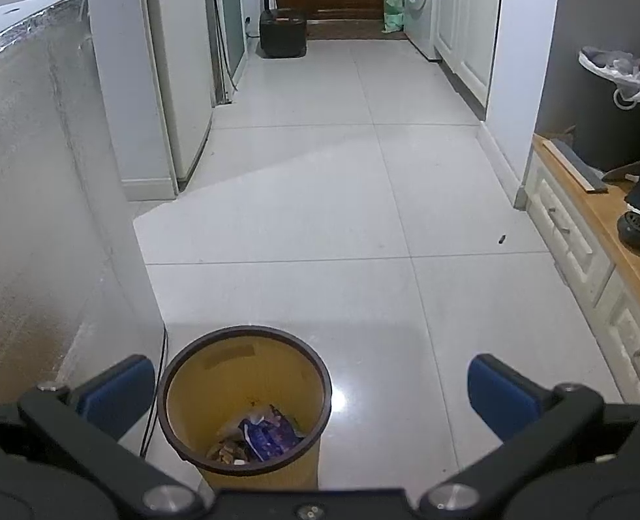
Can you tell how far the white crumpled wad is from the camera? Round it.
not visible
Checking: how far is the spot at 497,178 from my camera right now? Round it.
about 153 cm
Where in the image can you see a small black box?
282,32
Could you figure out which of the spot at 295,417 and the spot at 64,156 is farther away?
the spot at 295,417
